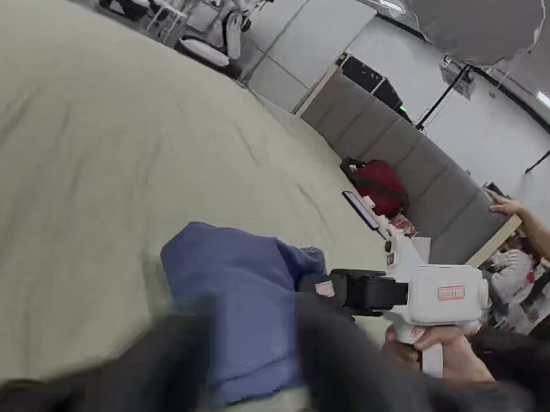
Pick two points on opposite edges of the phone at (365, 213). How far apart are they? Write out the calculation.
True size ≈ 16.3 cm
Edge pixels: (346, 190), (378, 229)
Apparent size = √((378 - 346)² + (229 - 190)²) = 50 px
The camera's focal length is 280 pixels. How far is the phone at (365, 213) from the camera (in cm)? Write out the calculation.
Depth = focal length · true size / apparent size = 280 · 16.3 / 50 = 91.3 cm
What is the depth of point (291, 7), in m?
3.315
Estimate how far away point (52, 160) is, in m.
0.229
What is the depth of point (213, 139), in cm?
53.1
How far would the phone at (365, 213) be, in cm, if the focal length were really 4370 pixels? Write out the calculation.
Depth = focal length · true size / apparent size = 4370 · 16.3 / 50 = 1424.6 cm
